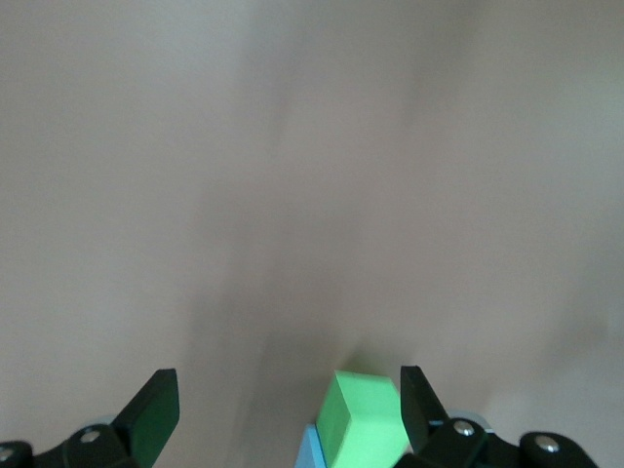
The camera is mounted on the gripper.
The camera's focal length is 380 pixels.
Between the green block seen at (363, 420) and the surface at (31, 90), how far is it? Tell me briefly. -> Around 33.9 cm.
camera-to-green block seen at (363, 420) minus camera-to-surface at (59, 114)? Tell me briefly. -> 4.6 cm more distance.
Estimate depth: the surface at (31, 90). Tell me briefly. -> The surface at (31, 90) sits about 24.9 cm away.
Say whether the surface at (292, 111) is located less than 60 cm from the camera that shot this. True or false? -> True.
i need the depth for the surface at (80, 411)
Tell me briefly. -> Somewhere near 31.8 cm.
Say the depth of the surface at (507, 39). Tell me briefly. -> I'd say 29.6 cm.
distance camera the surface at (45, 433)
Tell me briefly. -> Estimated at 31.8 cm.
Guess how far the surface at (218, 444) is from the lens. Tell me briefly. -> I'd estimate 35.3 cm.
